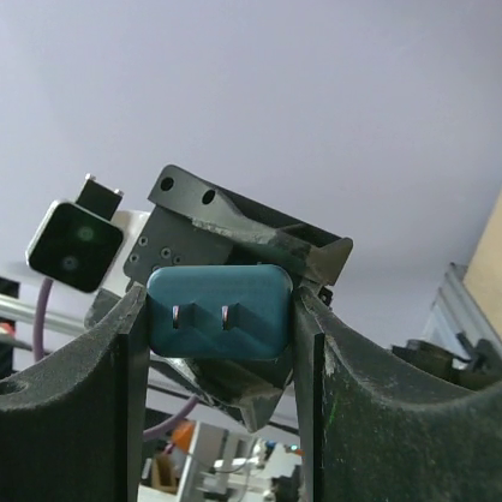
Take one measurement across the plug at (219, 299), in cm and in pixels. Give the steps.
True span ≈ 2.6 cm
Edges: (219, 266), (219, 358)
Span in the image = 358 − 266 = 92 px
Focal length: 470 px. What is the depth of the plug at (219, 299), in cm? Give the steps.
Distance = focal length × true span ÷ span in the image = 470 × 2.6 ÷ 92 = 13.3 cm
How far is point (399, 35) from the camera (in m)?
0.681
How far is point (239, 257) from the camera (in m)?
0.226
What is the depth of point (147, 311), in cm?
12.6
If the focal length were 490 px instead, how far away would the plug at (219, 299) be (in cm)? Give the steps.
Distance = focal length × true span ÷ span in the image = 490 × 2.6 ÷ 92 = 13.8 cm
